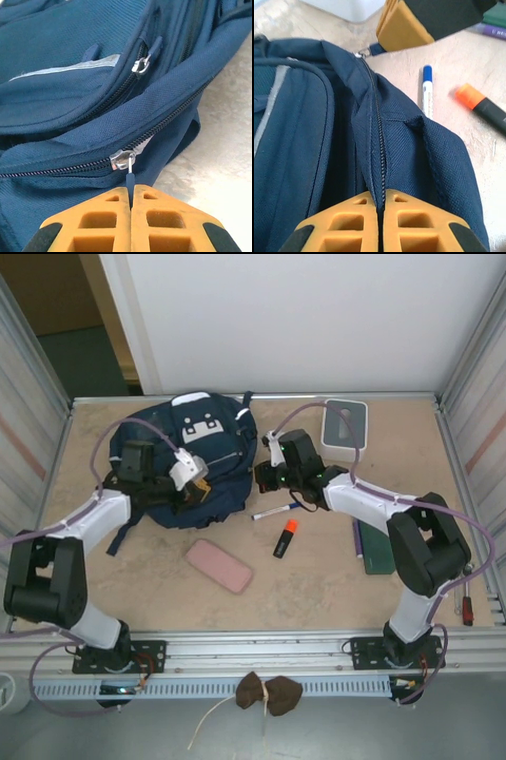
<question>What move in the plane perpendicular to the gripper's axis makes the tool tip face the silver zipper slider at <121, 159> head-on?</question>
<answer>0.6 centimeters to the left, 0.5 centimeters up</answer>
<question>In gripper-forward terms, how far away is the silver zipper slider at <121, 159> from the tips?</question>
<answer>1.8 centimeters</answer>
